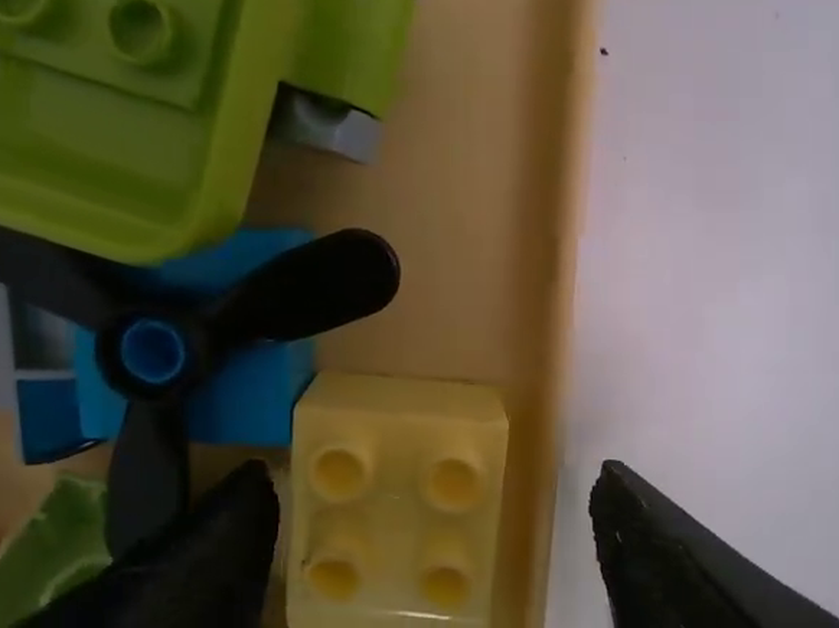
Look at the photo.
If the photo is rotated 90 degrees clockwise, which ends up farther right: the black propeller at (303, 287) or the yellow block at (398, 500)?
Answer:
The black propeller
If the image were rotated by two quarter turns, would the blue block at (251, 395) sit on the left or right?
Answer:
Right
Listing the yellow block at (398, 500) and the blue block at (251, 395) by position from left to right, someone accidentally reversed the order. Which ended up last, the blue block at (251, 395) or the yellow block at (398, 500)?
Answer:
The blue block
